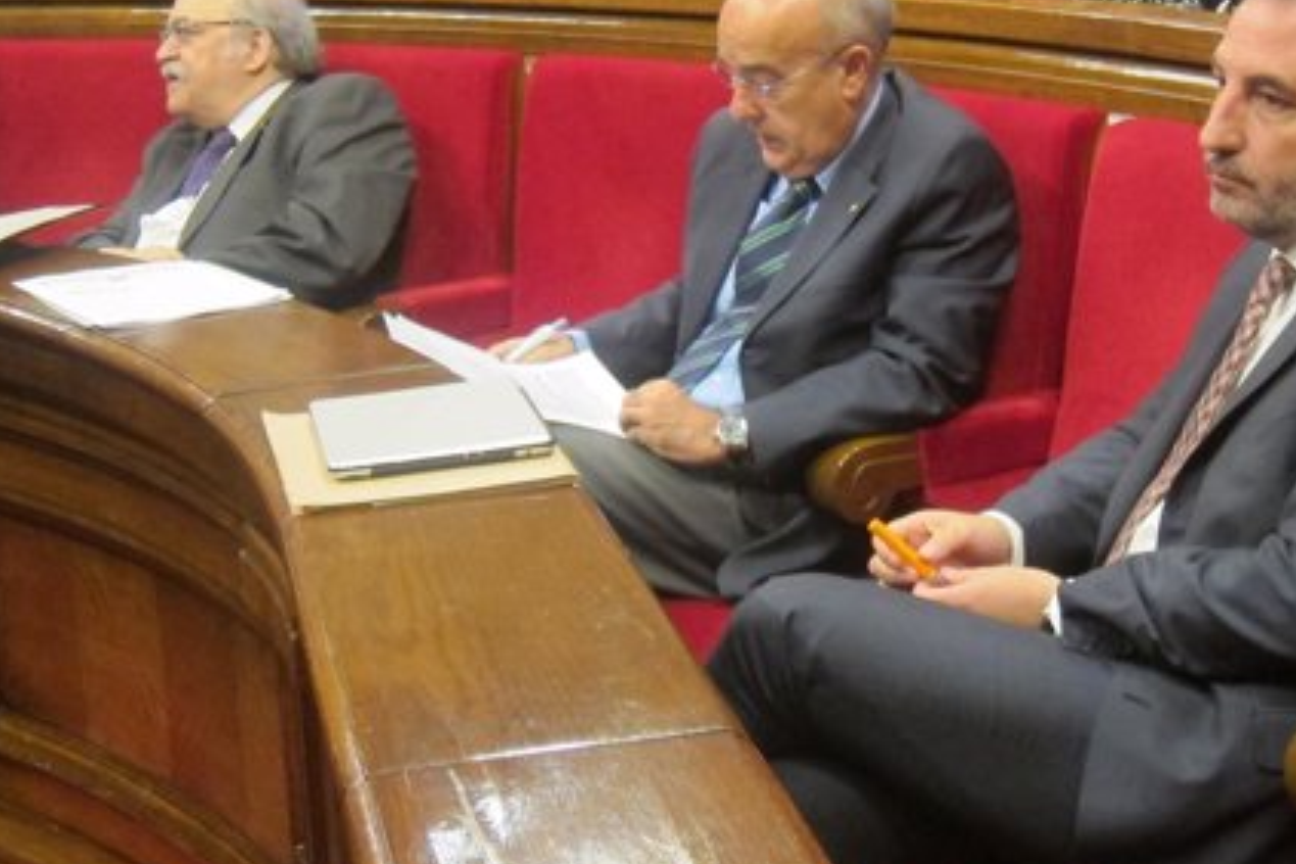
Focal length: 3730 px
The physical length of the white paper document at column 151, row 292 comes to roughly 0.33 meters.
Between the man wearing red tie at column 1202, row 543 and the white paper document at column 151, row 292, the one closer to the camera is the man wearing red tie.
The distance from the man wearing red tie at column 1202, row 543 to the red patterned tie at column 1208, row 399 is 0.22 meters.
